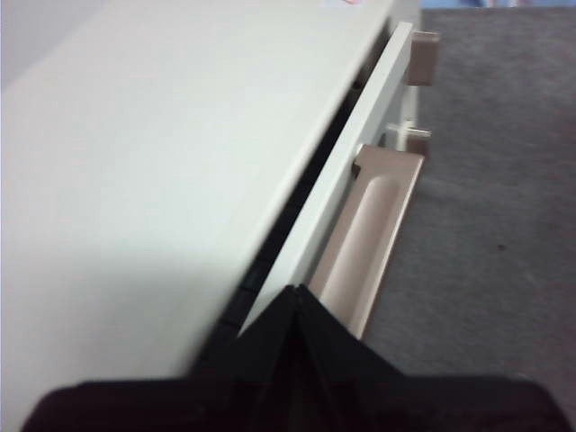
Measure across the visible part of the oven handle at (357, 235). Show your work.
Real span ≈ 2.2 cm
Opposite edges: (334, 227), (392, 247)
Apparent span = √((392 - 334)² + (247 - 227)²) = 61 px
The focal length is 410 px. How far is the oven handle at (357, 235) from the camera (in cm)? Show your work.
Distance from the camera = focal length × real span / apparent span = 410 × 2.2 / 61 = 14.8 cm
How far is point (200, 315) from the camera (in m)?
0.137
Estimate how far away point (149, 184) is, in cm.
17.0
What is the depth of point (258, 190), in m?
0.159
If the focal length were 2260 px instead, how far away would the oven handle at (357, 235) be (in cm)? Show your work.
Distance from the camera = focal length × real span / apparent span = 2260 × 2.2 / 61 = 81.5 cm
